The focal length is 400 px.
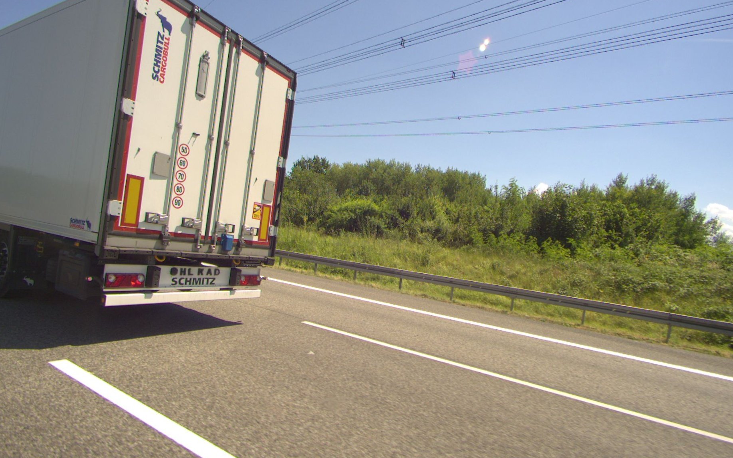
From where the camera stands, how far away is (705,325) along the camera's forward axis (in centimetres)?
977

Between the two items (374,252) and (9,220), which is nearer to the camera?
(9,220)

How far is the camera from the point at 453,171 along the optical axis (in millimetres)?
65605

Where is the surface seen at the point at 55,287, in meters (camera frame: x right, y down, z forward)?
(-3.93, 0.72, 4.97)

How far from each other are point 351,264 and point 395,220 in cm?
1032

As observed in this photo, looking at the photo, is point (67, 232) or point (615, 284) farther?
point (615, 284)

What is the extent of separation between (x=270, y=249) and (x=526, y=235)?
1918cm

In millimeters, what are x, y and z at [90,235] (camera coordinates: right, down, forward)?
(-3062, 67, 4387)

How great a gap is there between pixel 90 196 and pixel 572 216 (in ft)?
73.9

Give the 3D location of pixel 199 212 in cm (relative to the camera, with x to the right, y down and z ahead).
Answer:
(-185, -17, 439)

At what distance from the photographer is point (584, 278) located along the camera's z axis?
14698mm

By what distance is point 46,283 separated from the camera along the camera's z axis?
16.1 ft

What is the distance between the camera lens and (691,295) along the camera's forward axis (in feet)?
43.7

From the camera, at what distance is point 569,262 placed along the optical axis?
655 inches

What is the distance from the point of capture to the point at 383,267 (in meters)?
17.9

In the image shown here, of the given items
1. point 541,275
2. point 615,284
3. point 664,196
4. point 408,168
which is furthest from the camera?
point 408,168

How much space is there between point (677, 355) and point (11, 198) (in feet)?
41.1

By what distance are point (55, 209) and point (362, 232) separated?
1916cm

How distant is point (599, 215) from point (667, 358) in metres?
19.4

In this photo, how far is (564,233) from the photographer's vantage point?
21009 mm

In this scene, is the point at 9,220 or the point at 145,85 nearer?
the point at 145,85

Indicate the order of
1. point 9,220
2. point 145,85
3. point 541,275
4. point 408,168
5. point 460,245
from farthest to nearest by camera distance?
1. point 408,168
2. point 460,245
3. point 541,275
4. point 9,220
5. point 145,85

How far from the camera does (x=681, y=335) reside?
11.2 metres
